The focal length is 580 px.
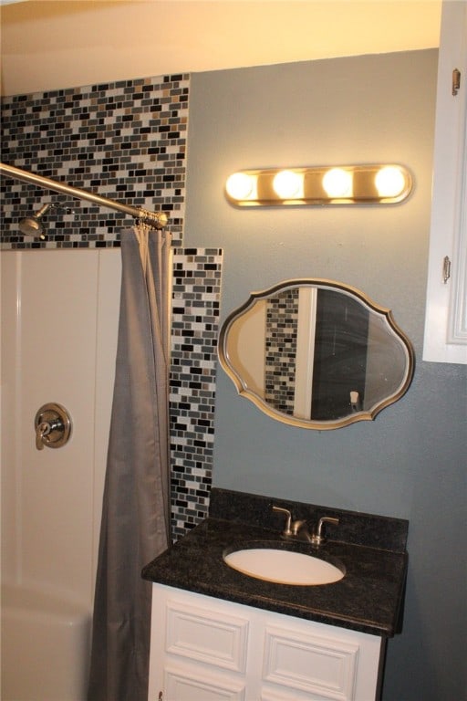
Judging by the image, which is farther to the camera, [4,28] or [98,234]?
[98,234]

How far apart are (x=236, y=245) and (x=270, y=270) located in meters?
0.15

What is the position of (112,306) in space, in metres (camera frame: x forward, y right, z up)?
(2.24, -0.47, 0.17)

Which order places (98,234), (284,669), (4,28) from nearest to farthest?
(284,669)
(4,28)
(98,234)

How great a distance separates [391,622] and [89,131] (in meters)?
1.98

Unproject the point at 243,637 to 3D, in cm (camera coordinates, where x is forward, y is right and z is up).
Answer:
(154, 3, -76)

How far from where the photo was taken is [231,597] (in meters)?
1.52

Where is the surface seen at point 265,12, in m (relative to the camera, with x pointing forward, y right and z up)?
(1.64, 0.09, 0.96)

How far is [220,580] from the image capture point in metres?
1.58

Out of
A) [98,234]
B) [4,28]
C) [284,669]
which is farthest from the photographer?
[98,234]

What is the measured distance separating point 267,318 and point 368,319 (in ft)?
1.14

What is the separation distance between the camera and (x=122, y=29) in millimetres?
1788

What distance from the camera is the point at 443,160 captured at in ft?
4.63

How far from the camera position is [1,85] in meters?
2.29

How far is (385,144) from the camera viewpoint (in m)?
1.84

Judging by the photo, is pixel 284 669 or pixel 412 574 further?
pixel 412 574

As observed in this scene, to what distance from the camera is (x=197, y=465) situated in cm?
212

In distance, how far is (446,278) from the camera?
1.43 metres

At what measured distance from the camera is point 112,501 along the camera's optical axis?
75.5 inches

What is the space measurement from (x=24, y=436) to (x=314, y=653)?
4.88ft

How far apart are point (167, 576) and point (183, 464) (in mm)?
587

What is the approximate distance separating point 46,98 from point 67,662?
2.15m

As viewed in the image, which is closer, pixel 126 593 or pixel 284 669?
pixel 284 669
